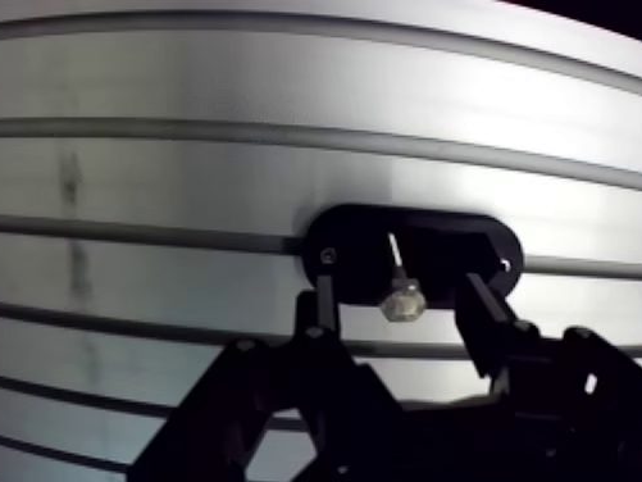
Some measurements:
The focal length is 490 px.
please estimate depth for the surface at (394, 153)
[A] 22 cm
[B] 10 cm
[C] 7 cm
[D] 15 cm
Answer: A
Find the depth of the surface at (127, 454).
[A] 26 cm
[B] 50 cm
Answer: A
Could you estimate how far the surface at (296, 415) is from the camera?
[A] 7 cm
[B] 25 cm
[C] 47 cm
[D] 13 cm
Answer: B
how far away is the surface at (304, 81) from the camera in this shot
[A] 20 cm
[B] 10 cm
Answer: A
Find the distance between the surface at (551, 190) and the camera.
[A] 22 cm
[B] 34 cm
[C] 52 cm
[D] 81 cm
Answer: A
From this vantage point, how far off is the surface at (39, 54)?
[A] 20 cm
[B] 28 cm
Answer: A
